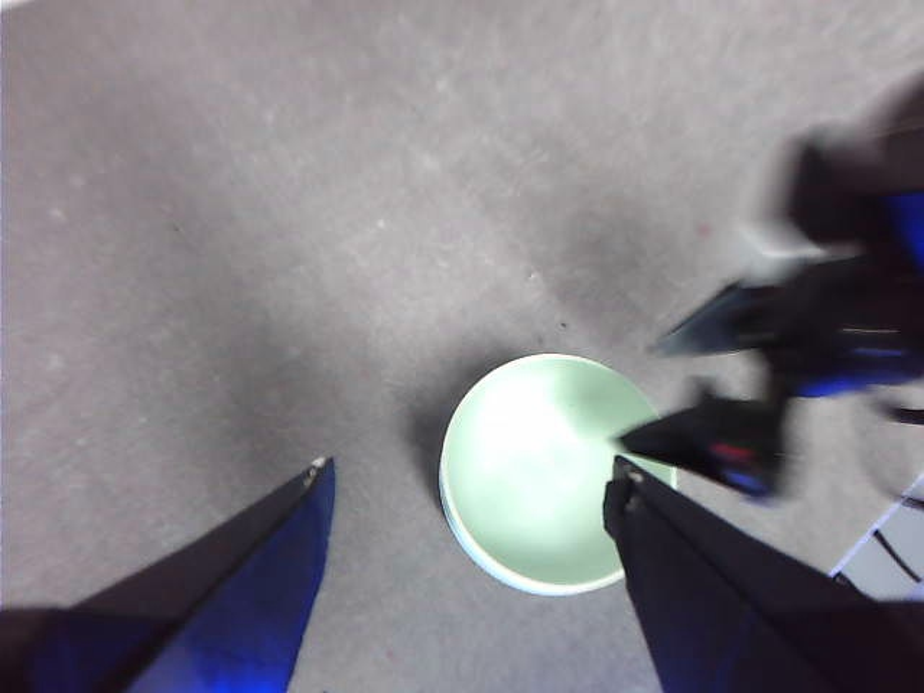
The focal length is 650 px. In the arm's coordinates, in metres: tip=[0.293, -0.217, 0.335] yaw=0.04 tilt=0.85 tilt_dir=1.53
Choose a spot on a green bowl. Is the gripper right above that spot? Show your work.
Green bowl: at (530, 446)
Spot straight below the gripper: (432, 629)
Offset right in the image ≈ 0.067 m
Offset up in the image ≈ 0.116 m
Image right, in the arm's axes = (cos(yaw), sin(yaw)) = (cos(0.04), sin(0.04)) = (0.999, 0.040)
Image up, in the arm's axes = (-sin(yaw), cos(yaw)) = (-0.040, 0.999)
Move = offset right * image right + offset up * image up = 0.067 * (0.999, 0.040) + 0.116 * (-0.040, 0.999) = (0.062, 0.119) m
Target = tip + move = (0.293, -0.217) + (0.062, 0.119) = (0.355, -0.098) m
Length of the move = sqrt(0.062^2 + 0.119^2) = 0.134 m
Lined up (within 0.02 m)? 0.134 >= 0.02, so no
